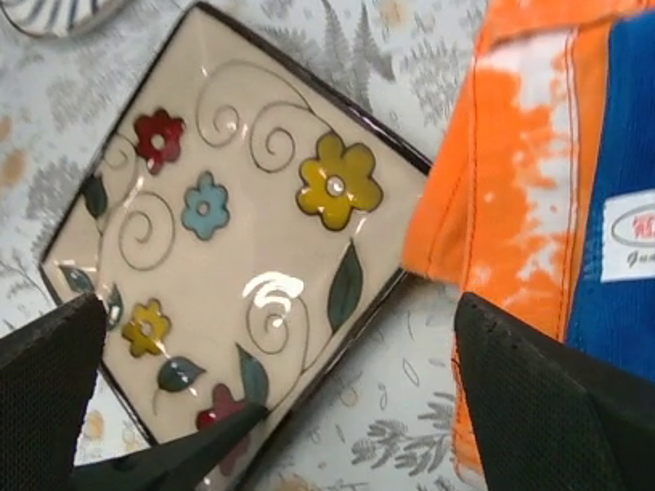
Operator: What distance along the pointing axis separates the jaws from the floral square plate at (x=238, y=219)? Round it. Say it as you would aloud.
Robot: Six inches
Operator: Align with the floral square plate at (x=238, y=219): left or right?
Robot: Left
